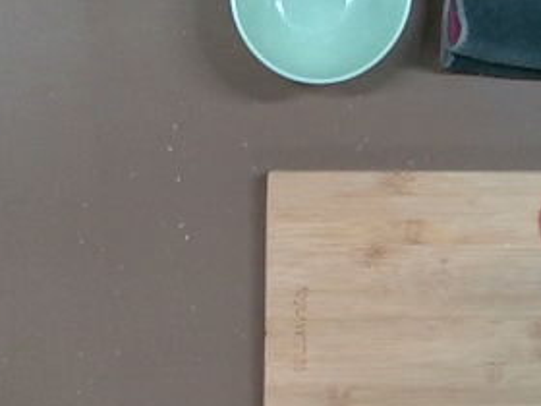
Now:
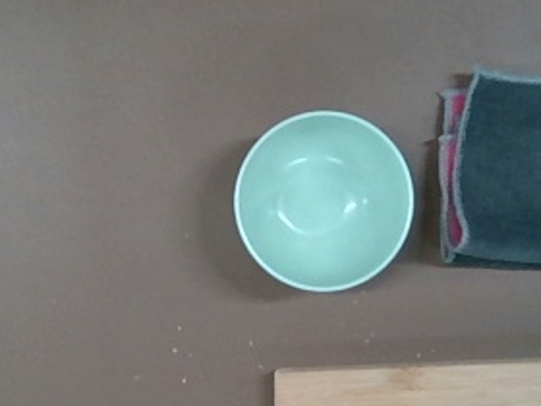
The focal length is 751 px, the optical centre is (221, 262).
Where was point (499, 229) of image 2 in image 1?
[500, 30]
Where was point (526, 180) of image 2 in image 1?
out of view
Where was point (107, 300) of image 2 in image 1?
[104, 96]
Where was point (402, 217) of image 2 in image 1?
[400, 10]
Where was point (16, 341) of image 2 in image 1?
[15, 134]
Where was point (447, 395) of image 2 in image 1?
[437, 201]
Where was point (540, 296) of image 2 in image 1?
[538, 107]
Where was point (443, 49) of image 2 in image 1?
out of view
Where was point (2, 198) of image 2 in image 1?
out of view
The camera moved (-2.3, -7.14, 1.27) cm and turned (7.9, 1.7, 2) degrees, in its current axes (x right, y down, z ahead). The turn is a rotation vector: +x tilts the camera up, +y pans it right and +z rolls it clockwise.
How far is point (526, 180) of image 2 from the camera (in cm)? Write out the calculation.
Match in image 1: out of view, so can't triangulate
Estimated depth ≈ 53.6 cm
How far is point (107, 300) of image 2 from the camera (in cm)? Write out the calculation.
Match in image 1: (104, 96)
Lens distortion: small
Corrected for the turn = (104, 96) rotated by (-7.9, -1.7, -2) degrees = (80, 206)
Parallax in y = 206 − 300 = -94 px
Pixels from centre = 206 − 262 = -56 px
Depth = (focal length × move down − pixels from centre × move ahead) / parallax = (751 × (-7.14) − (-56) × 1.27) / (-94) = (-5362.14 − (-71.12)) / (-94) = -5291.02 / (-94) = 56.3 cm
